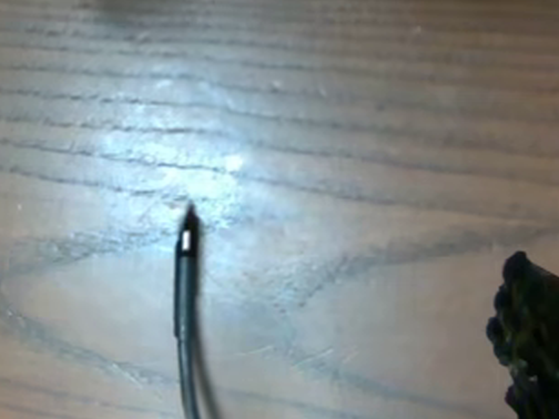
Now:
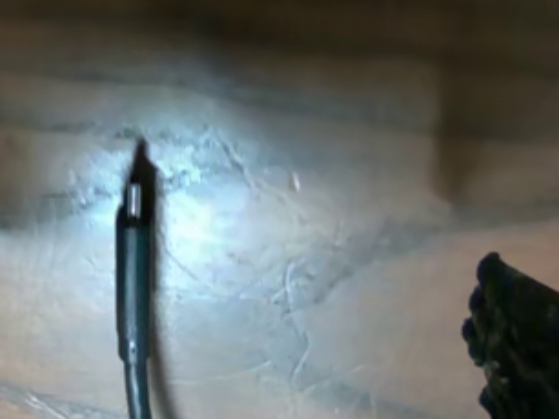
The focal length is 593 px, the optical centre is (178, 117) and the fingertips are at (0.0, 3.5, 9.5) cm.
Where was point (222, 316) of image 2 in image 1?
[240, 313]
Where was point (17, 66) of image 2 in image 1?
[114, 156]
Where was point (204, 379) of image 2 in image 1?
[229, 355]
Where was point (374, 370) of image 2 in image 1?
[342, 353]
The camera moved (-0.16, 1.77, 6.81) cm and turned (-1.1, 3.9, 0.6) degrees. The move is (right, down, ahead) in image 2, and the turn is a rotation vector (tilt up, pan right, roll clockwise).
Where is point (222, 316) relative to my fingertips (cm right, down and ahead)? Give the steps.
Match in image 1: (240, 313)
Lens distortion: small
With the camera's turn undone = (240, 313) rotated by (1.1, -3.9, -0.6) degrees = (201, 299)
Disparity in x = 201 - 222 = -21 px
Pixels from centre = 201 - 178 = 23 px
Depth = (focal length * move right - pixels from centre * move ahead) / disparity = (593 * (-0.16) - 23 * 6.81) / (-21) = (-94.88 - 156.63) / (-21) = -251.51 / (-21) = 12.0 cm
Right of the camera = (x - centre x) * depth / focal length = (222 - 178) * 12.0 / 593 = 0.9 cm
Down from the camera = (y - centre y) * depth / focal length = (316 - 117) * 12.0 / 593 = 4.0 cm
Offset = (right, down, depth) - fingertips = (0.9, 4.0, 12.0) - (0.0, 3.5, 9.5) = (0.9, 0.5, 2.5) cm
Is that point where the fingertips would close? no
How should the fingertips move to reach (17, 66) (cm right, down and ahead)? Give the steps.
Match in image 1: (114, 156)
Lens distortion: small
With the camera's turn undone = (114, 156) rotated by (1.1, -3.9, -0.6) degrees = (73, 146)
Disparity in y = 146 - 66 = 80 px
Pixels from centre = 146 - 117 = 29 px
Depth = (focal length * move down - pixels from centre * move ahead) / disparity = (593 * 1.77 - 29 * 6.81) / 80 = (1049.61 - 197.49) / 80 = 852.12 / 80 = 10.7 cm
Right of the camera = (x - centre x) * depth / focal length = (17 - 178) * 10.7 / 593 = -2.9 cm
Down from the camera = (y - centre y) * depth / focal length = (66 - 117) * 10.7 / 593 = -0.9 cm
Offset = (right, down, depth) - fingertips = (-2.9, -0.9, 10.7) - (0.0, 3.5, 9.5) = (-2.9, -4.4, 1.2) cm
Is that point where the fingertips would close? no
